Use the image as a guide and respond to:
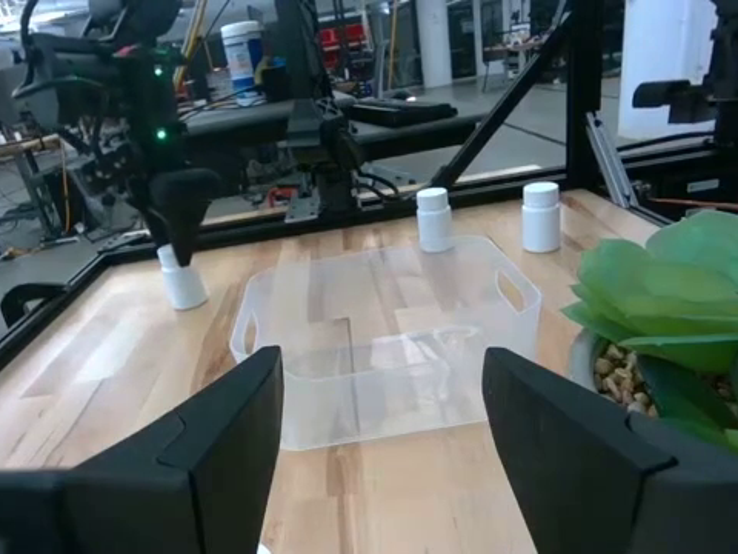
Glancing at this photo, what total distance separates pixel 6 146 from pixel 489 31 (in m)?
3.772

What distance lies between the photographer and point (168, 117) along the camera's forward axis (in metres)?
0.481

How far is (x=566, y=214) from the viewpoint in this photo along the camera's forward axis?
2.493ft

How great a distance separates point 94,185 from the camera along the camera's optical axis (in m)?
0.456

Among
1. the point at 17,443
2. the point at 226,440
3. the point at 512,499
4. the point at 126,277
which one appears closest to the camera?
the point at 226,440

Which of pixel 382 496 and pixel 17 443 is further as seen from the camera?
pixel 17 443

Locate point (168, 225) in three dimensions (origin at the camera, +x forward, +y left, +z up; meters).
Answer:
(0.500, 0.207, 0.053)

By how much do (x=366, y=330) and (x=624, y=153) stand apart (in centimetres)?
72.5

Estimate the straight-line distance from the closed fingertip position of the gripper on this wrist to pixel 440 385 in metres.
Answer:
0.253

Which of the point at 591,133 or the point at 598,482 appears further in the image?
the point at 591,133

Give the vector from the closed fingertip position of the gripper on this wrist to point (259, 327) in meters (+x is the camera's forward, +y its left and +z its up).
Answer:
(0.359, 0.109, -0.027)

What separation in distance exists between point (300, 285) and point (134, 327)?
222 millimetres

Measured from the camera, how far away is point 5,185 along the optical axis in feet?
12.396

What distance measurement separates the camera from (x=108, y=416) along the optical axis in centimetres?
42.6

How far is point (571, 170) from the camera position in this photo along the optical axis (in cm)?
88.3

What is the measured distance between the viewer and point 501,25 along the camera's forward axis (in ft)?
13.082

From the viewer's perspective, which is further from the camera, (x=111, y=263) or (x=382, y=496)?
(x=111, y=263)

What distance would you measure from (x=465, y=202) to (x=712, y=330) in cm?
71.9

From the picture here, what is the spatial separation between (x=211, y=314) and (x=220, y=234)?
26.8 cm

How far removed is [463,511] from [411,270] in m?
0.295

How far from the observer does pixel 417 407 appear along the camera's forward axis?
354 mm

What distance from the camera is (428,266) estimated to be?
0.550m

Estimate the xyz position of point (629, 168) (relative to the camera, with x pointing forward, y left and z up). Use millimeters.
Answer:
(883, -447, 187)

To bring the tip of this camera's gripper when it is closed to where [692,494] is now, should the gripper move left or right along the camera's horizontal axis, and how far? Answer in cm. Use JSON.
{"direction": "right", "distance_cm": 3.0}

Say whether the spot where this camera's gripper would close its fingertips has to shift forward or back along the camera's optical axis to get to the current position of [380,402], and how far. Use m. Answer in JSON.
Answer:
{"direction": "forward", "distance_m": 0.241}

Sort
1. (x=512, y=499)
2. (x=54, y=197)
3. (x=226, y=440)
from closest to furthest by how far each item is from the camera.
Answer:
(x=226, y=440) → (x=512, y=499) → (x=54, y=197)

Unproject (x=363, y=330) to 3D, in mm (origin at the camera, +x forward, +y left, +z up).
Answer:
(457, 6, -49)
